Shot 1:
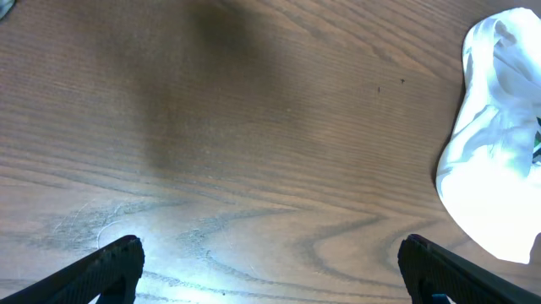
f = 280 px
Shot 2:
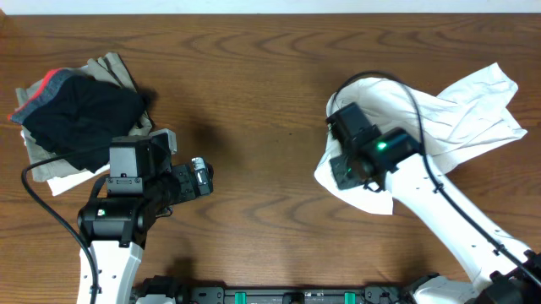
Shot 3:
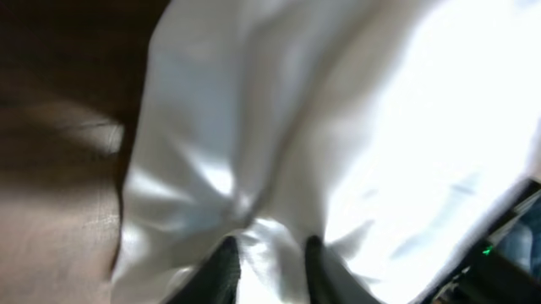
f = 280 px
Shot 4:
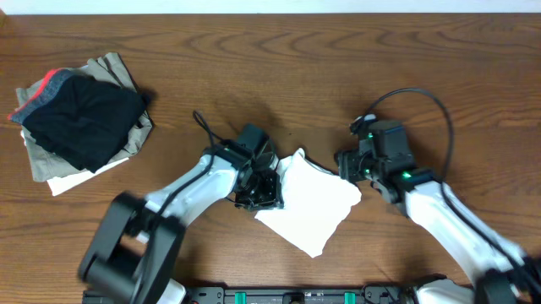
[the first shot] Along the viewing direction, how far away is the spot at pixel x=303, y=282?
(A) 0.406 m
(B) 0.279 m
B
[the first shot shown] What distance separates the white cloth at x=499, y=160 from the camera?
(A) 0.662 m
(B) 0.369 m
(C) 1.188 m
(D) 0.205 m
B
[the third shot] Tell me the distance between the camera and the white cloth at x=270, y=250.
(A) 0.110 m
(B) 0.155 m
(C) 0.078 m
A
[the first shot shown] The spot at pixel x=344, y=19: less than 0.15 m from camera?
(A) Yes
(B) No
B
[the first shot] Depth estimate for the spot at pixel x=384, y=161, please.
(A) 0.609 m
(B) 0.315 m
B
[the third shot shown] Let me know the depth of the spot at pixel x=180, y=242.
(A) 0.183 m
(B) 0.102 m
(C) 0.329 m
B
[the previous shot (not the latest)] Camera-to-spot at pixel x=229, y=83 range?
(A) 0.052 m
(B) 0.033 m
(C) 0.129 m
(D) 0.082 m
D
